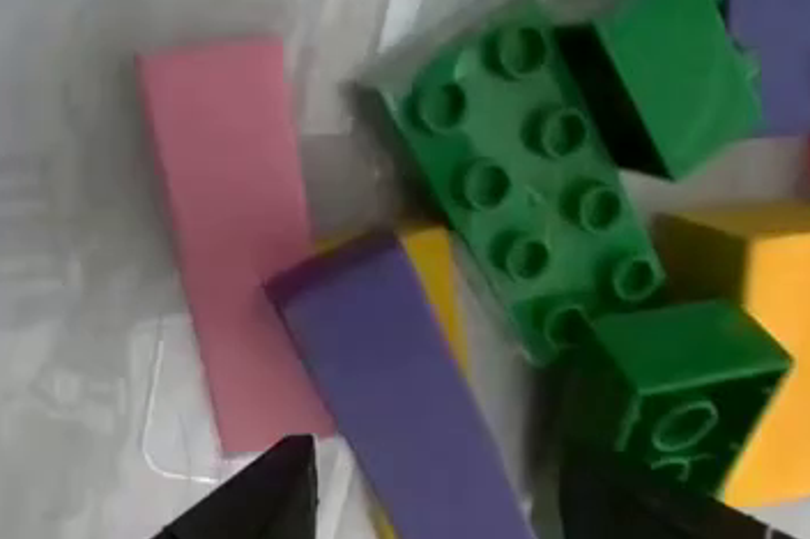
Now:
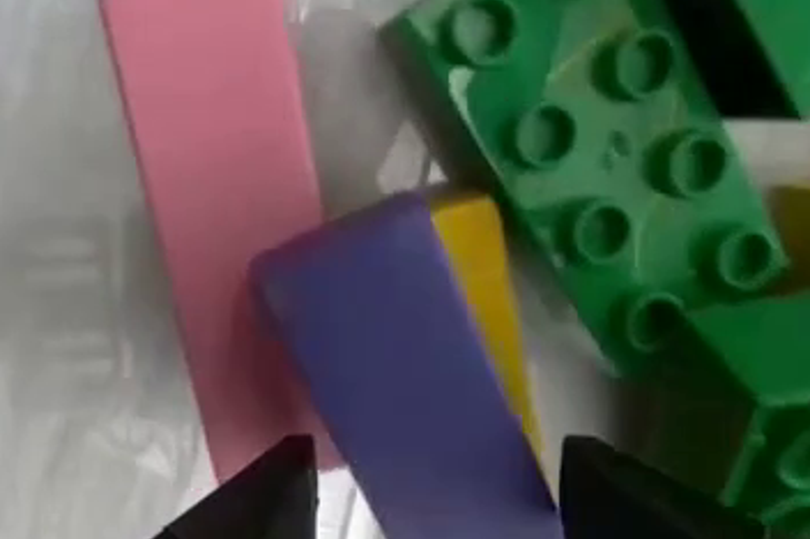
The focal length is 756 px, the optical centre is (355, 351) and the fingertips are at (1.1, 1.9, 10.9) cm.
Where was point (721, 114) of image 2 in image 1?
[617, 166]
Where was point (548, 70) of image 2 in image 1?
[490, 135]
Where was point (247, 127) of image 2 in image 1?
[255, 171]
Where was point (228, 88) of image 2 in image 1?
[241, 142]
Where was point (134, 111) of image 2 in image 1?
[165, 159]
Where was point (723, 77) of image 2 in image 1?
[620, 144]
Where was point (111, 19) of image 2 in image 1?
[146, 87]
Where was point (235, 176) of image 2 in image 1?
[245, 208]
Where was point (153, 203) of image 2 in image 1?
[177, 226]
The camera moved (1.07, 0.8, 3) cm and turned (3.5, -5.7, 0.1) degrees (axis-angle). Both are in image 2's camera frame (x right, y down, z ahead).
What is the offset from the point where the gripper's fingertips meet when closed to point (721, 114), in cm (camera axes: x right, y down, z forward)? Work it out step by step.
Same point in image 1: (617, 166)
Lens distortion: small
Corrected for the turn = (617, 166) rotated by (-3.5, 5.7, -0.1) degrees = (700, 207)
Parallax in y = 207 - 114 = 93 px
Pixels from centre = 207 - 351 = -144 px
Depth = (focal length * move down - pixels from centre * move ahead) / parallax = (756 * 0.8 - (-144) * 3) / 93 = (604.8 - (-432)) / 93 = 1036.8 / 93 = 11.1 cm
Right of the camera = (x - centre x) * depth / focal length = (721 - 355) * 11.1 / 756 = 5.4 cm
Down from the camera = (y - centre y) * depth / focal length = (114 - 351) * 11.1 / 756 = -3.5 cm
From the fingertips = (right, down, depth) - fingertips = (5.4, -3.5, 11.1) - (1.1, 1.9, 10.9) = (4.3, -5.4, 0.2) cm
Between the fingers? no
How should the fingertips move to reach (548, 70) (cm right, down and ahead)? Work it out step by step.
Same point in image 1: (490, 135)
Lens distortion: small
Corrected for the turn = (490, 135) rotated by (-3.5, 5.7, -0.1) degrees = (566, 180)
Parallax in y = 180 - 70 = 110 px
Pixels from centre = 180 - 351 = -171 px
Depth = (focal length * move down - pixels from centre * move ahead) / parallax = (756 * 0.8 - (-171) * 3) / 110 = (604.8 - (-513)) / 110 = 1117.8 / 110 = 10.2 cm
Right of the camera = (x - centre x) * depth / focal length = (548 - 355) * 10.2 / 756 = 2.6 cm
Down from the camera = (y - centre y) * depth / focal length = (70 - 351) * 10.2 / 756 = -3.8 cm
From the fingertips = (right, down, depth) - fingertips = (2.6, -3.8, 10.2) - (1.1, 1.9, 10.9) = (1.5, -5.7, -0.7) cm
Between the fingers? no
